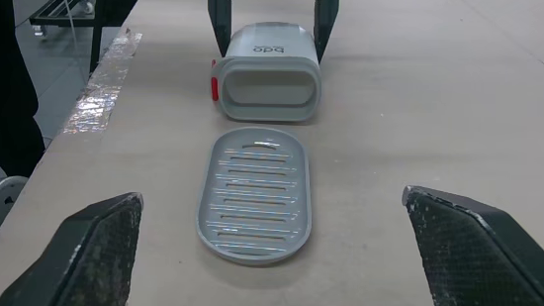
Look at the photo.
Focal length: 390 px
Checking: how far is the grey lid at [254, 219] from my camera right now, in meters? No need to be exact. 0.21 m
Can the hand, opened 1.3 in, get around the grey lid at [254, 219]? no
